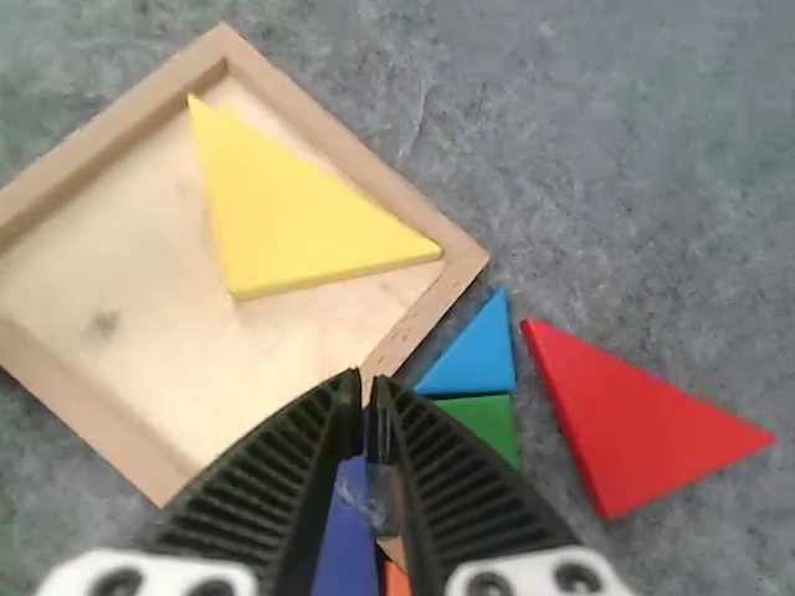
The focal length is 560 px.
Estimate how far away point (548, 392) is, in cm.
19.1
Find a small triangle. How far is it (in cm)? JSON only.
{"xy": [476, 365], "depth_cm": 18.0}
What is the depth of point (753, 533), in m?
0.19
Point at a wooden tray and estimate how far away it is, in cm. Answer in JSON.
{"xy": [126, 332], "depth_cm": 17.1}
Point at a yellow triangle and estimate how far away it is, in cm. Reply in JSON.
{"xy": [291, 226], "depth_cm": 18.5}
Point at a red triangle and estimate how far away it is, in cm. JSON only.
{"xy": [641, 437], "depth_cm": 18.4}
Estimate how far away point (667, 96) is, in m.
0.23
